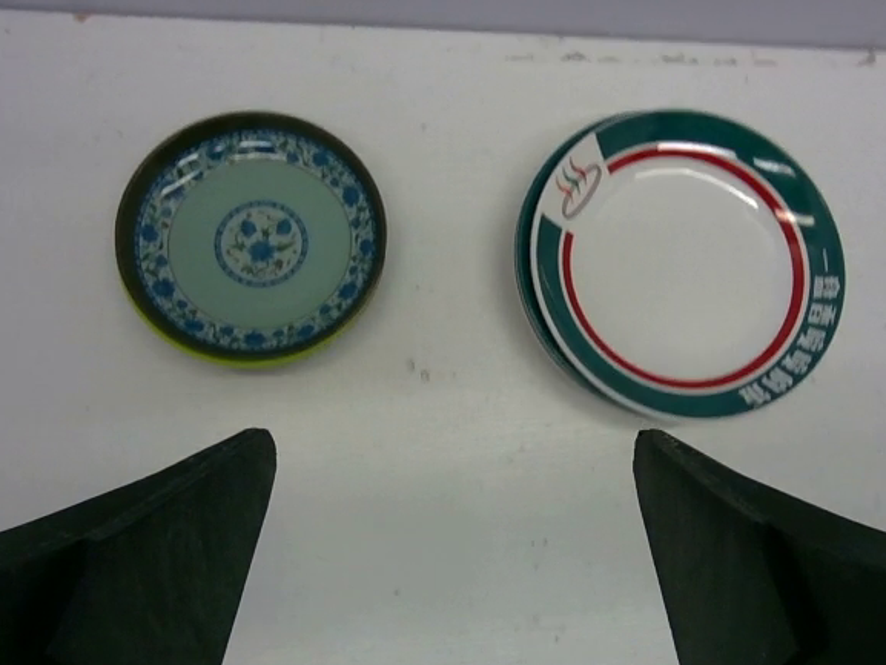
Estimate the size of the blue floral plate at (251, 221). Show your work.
True size ≈ 15.1 cm
Edges: (117, 238), (386, 238)
Size in pixels = 386 − 117 = 269 px
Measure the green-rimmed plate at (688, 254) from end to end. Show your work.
True size ≈ 20.0 cm
Edges: (687, 112), (687, 416)
Size in pixels = 416 − 112 = 304 px
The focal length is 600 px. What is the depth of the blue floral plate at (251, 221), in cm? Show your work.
Depth = focal length × true size / size in pixels = 600 × 15.1 / 269 = 33.7 cm
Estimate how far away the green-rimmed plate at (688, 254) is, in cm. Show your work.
Depth = focal length × true size / size in pixels = 600 × 20.0 / 304 = 39.5 cm
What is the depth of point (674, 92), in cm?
42.6
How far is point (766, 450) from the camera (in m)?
0.40
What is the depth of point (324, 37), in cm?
39.9
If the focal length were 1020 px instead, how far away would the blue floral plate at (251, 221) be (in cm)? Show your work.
Depth = focal length × true size / size in pixels = 1020 × 15.1 / 269 = 57.3 cm
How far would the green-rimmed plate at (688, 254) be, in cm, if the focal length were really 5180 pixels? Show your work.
Depth = focal length × true size / size in pixels = 5180 × 20.0 / 304 = 340.8 cm
